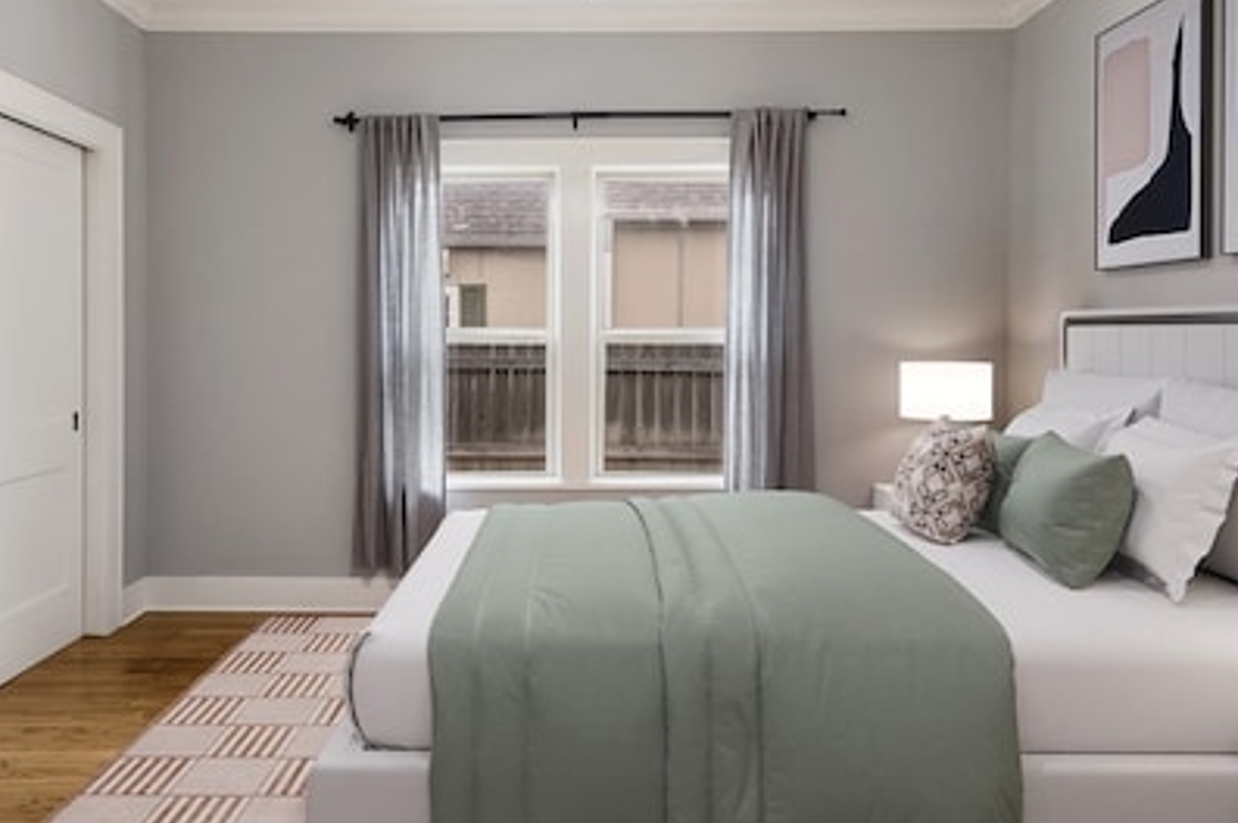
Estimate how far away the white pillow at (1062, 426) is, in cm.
288.3
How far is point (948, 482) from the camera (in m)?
2.824
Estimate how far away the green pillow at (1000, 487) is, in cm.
286.1
